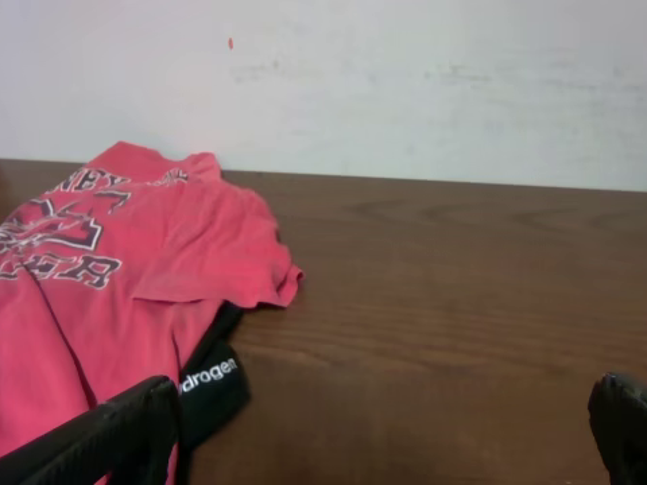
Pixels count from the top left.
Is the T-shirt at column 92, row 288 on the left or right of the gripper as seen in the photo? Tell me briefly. My answer: left.
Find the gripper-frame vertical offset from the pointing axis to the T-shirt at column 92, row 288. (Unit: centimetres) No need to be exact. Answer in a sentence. It's 11 cm down in the gripper's frame.
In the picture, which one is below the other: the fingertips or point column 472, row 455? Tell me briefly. In the picture, point column 472, row 455 is below the fingertips.
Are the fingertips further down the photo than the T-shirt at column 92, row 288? Yes.
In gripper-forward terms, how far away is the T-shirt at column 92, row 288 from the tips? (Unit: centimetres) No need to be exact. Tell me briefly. The T-shirt at column 92, row 288: 22 cm.
